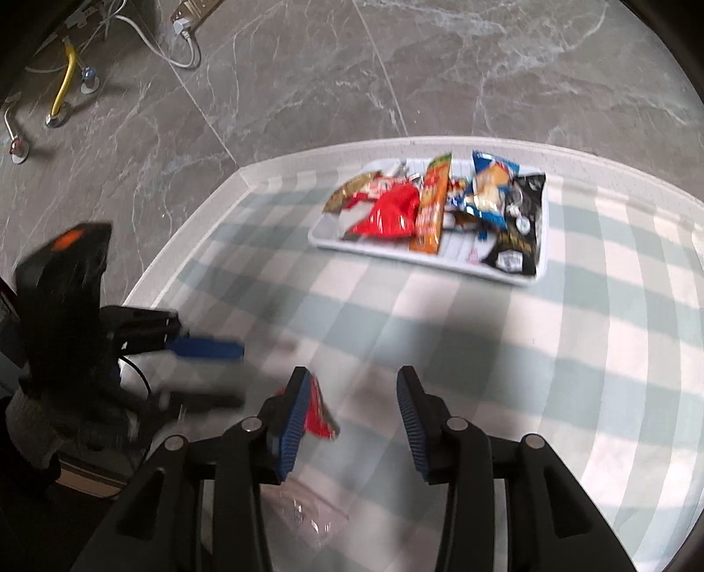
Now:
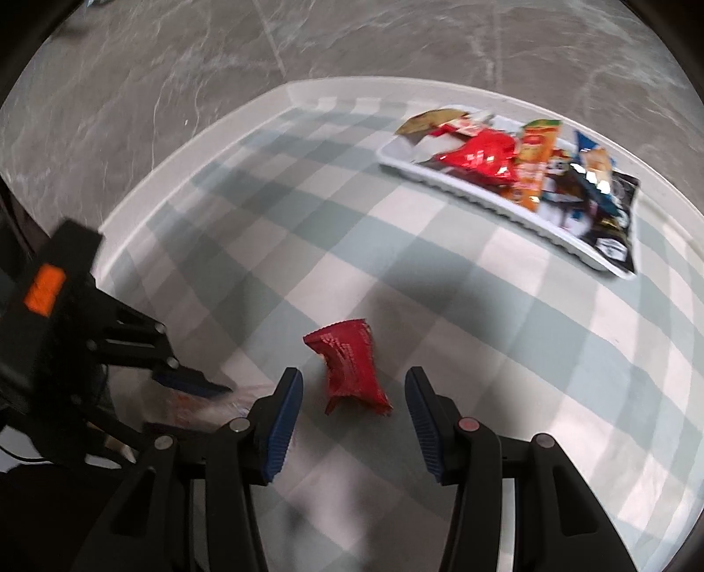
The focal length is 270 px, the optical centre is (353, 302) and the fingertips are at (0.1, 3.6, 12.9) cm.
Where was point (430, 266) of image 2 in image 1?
[356, 323]
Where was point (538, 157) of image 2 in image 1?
[434, 199]
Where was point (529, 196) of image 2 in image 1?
[429, 239]
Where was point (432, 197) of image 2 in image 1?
[358, 262]
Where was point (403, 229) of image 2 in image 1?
[336, 297]
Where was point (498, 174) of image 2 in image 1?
[398, 232]
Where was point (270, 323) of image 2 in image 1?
[253, 388]
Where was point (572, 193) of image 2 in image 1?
[470, 221]
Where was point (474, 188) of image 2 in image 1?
[385, 248]
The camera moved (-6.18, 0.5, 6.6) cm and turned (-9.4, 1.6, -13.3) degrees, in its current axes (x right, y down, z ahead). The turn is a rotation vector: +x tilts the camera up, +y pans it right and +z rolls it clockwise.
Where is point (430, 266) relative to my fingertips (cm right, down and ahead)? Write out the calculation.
In image 1: (356, 323)
Lens distortion: small
Corrected for the turn = (356, 323) rotated by (9.4, -1.6, 13.3) degrees = (349, 278)
Disparity in x = 349 - 430 = -81 px
Pixels from centre = 349 - 353 = -4 px
Depth = (focal length * move right - pixels from centre * move ahead) / disparity = (270 * (-6.18) - (-4) * 6.6) / (-81) = (-1668.6 - (-26.4)) / (-81) = -1642.2 / (-81) = 20.3 cm
Right of the camera ~ 6.0 cm
Down from the camera ~ -2.8 cm
From the fingertips = (right, down, depth) - fingertips = (6.0, -2.8, 20.3) - (0.1, 3.6, 12.9) = (5.9, -6.4, 7.4) cm
If I closed now, would that point be between the fingertips? no
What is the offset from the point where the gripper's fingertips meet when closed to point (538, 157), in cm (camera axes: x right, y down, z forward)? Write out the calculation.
In image 1: (434, 199)
Lens distortion: too large to triangulate
Estimated depth ~ 17.3 cm
Right of the camera ~ 16.8 cm
Down from the camera ~ -13.1 cm
From the fingertips = (right, down, depth) - fingertips = (16.8, -13.1, 17.3) - (0.1, 3.6, 12.9) = (16.7, -16.7, 4.4) cm
If I closed now, would that point be between the fingertips? no
